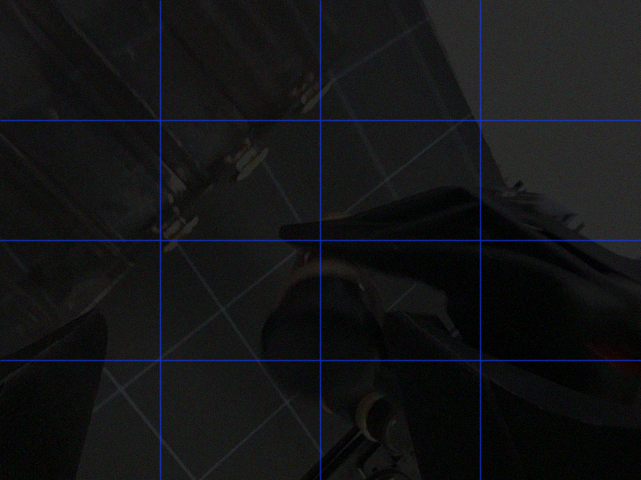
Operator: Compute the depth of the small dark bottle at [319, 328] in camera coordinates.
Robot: In camera coordinates, the small dark bottle at [319, 328] has a depth of 15.3 cm.
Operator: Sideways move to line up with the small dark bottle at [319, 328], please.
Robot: The left/right gap between the gripper fingers and the small dark bottle at [319, 328] measures 2.3 cm right.
